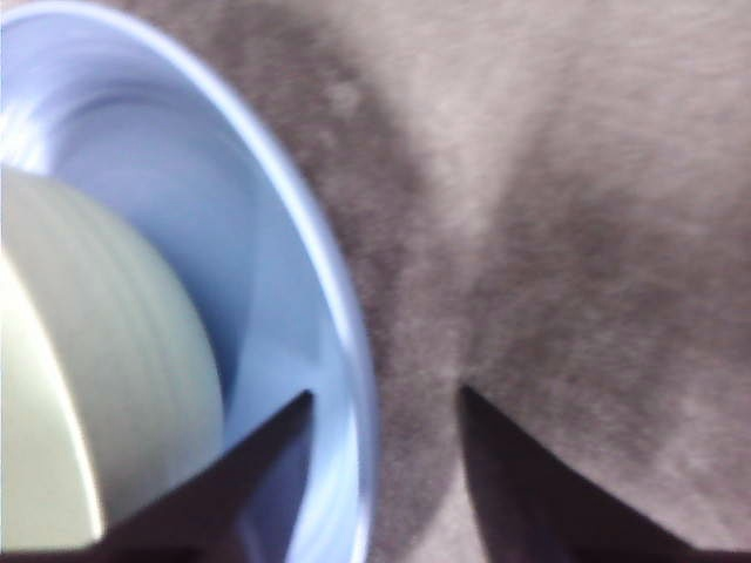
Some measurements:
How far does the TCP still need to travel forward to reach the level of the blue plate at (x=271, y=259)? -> 16 millimetres.
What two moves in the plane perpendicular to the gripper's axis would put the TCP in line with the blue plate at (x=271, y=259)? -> 28 millimetres to the left and 31 millimetres up.
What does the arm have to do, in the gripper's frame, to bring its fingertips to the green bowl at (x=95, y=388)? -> 51 millimetres to the left, 22 millimetres up and 26 millimetres back.
